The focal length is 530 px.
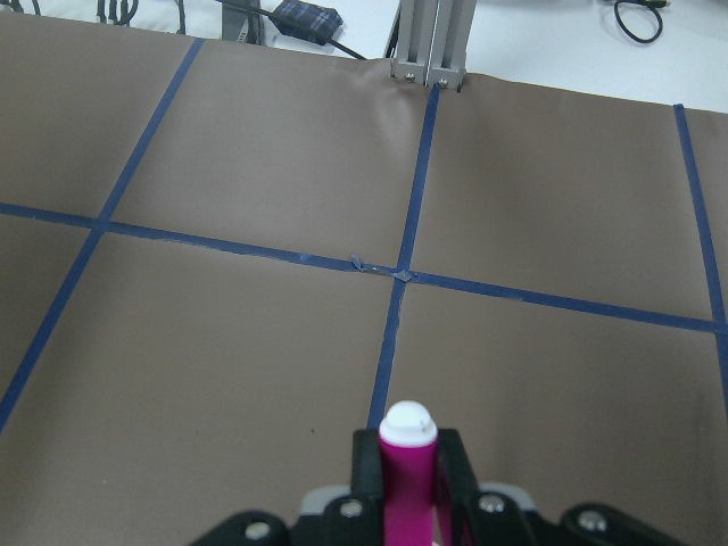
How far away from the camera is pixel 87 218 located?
0.43 meters

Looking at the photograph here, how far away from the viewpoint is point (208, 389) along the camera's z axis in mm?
365

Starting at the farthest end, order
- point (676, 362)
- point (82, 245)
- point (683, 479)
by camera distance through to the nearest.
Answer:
point (82, 245), point (676, 362), point (683, 479)

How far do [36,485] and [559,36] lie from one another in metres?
0.71

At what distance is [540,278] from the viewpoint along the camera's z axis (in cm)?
41.6

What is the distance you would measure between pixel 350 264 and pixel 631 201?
9.85 inches

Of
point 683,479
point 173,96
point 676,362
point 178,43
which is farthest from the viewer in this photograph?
point 178,43

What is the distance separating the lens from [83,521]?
322mm

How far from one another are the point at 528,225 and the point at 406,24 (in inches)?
8.21

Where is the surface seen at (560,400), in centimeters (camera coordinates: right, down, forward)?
(13.4, 8.9, 36.7)

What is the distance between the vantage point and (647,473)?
34.5cm

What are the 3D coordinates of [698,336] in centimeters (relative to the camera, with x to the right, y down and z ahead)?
(24.9, 4.7, 39.5)

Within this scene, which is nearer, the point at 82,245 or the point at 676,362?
the point at 676,362

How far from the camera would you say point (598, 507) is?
0.352ft

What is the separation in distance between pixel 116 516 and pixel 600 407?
1.059 ft

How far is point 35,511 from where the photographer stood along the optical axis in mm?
324

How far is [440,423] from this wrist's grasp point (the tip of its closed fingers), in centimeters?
20.5

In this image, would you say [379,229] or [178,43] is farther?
[178,43]

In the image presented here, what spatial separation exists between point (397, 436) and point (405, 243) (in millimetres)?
295

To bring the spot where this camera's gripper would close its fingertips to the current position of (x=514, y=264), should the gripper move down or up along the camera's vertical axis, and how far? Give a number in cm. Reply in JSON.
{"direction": "up", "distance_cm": 6.5}

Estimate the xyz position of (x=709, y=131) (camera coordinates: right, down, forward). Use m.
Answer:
(0.326, -0.135, 0.501)

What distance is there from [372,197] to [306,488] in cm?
23.6

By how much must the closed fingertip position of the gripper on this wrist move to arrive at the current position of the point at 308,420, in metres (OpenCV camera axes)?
(-0.050, 0.041, 0.196)

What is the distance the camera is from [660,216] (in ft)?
1.47

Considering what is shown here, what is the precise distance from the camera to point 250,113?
495 millimetres

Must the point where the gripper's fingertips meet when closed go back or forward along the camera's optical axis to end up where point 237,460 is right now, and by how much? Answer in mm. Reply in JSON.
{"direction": "forward", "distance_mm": 182}
